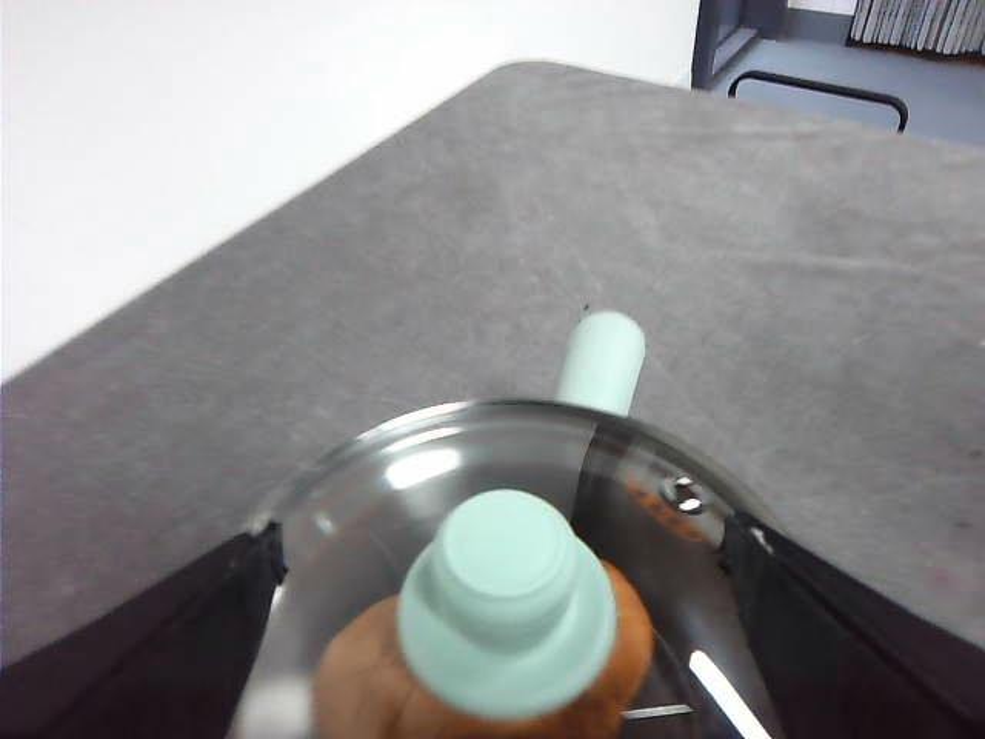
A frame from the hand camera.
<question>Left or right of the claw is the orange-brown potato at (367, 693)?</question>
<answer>left</answer>
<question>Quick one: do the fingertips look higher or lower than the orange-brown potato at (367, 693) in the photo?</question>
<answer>higher</answer>
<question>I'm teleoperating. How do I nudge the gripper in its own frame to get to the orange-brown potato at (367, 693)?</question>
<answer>3.4 cm left, 6.1 cm down, 2.5 cm forward</answer>
